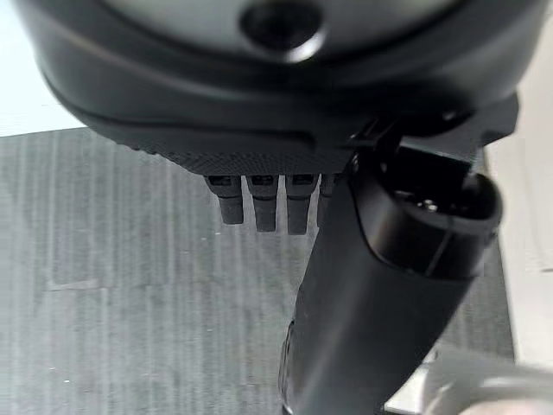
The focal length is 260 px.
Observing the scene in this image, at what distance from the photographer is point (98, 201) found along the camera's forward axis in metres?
0.59

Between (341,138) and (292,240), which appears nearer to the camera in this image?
(341,138)

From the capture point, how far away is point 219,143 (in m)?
0.06

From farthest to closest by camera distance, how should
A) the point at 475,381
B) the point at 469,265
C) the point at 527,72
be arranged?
the point at 527,72, the point at 475,381, the point at 469,265

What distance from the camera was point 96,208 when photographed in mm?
589

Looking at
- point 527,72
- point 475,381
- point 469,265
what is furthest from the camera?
point 527,72

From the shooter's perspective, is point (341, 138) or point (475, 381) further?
point (475, 381)

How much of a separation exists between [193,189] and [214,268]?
0.18 m

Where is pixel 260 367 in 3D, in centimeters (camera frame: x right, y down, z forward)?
(-6.0, 32.5, 56.9)

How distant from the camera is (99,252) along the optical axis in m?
0.58

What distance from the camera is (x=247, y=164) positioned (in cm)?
7.8

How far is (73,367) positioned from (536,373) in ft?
2.58

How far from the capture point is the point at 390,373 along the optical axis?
71 millimetres

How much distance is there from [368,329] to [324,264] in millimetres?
19

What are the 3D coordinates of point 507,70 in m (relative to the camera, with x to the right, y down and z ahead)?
(0.044, -0.030, 0.051)

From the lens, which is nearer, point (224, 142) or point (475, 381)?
point (224, 142)

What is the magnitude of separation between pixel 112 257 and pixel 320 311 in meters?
0.65

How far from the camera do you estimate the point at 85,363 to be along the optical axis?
1.862 feet

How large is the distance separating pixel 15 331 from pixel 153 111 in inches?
32.98

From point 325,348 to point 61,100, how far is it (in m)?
0.09

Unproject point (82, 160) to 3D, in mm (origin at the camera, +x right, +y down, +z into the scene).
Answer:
(-473, -133, 599)

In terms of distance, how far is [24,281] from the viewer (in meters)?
0.59

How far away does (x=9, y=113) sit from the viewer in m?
0.59
